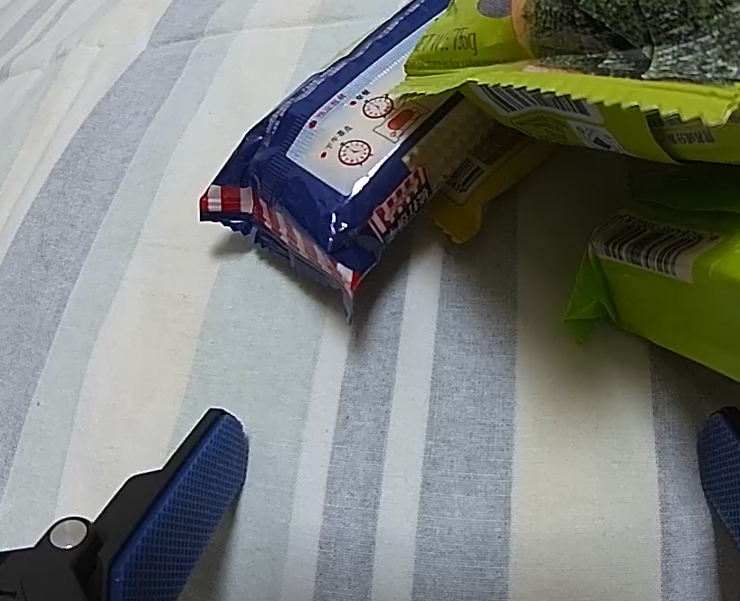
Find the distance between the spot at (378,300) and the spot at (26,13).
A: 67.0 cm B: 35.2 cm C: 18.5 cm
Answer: B: 35.2 cm
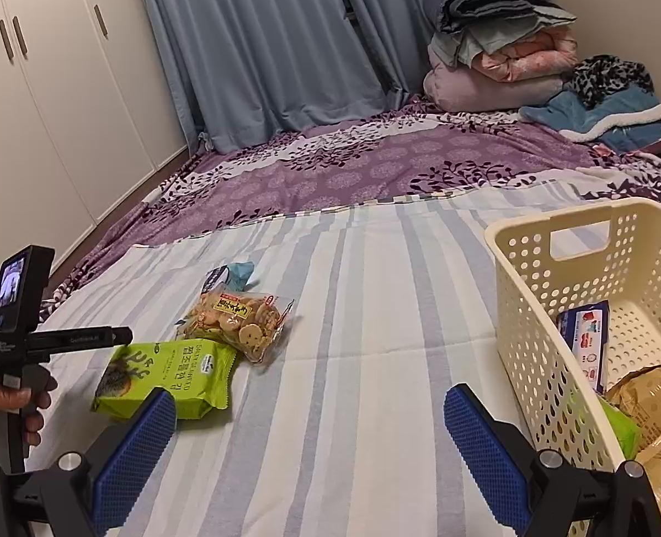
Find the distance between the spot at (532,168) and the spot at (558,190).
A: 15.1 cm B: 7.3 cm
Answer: A: 15.1 cm
